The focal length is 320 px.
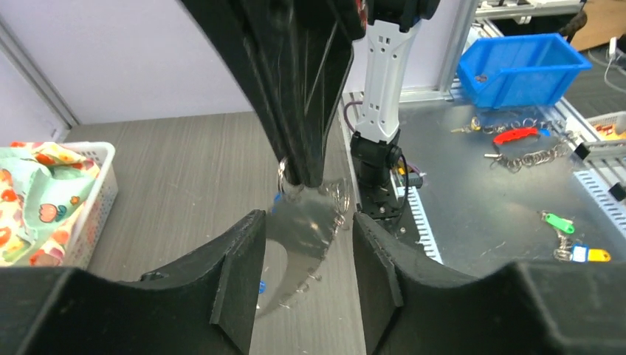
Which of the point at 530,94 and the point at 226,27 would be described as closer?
the point at 226,27

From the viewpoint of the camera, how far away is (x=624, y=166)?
0.672 metres

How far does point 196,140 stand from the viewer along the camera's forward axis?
0.786 metres

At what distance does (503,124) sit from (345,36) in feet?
2.481

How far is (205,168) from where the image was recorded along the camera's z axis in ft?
2.371

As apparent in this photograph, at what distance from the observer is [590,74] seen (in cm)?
229.4

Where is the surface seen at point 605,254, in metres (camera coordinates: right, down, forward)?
(0.503, 0.128, 0.542)

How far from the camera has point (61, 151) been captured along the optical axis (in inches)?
24.01

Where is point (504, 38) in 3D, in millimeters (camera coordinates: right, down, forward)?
(492, -360, 809)

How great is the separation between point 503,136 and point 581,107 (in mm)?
1886

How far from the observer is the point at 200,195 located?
0.672m

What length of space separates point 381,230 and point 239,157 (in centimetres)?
66.0

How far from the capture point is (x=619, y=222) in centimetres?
58.4

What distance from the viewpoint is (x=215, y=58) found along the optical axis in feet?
2.514

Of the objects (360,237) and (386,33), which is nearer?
(360,237)

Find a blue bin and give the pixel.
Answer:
(517, 66)

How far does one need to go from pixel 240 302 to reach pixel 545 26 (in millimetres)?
1570

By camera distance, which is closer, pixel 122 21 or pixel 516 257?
pixel 516 257
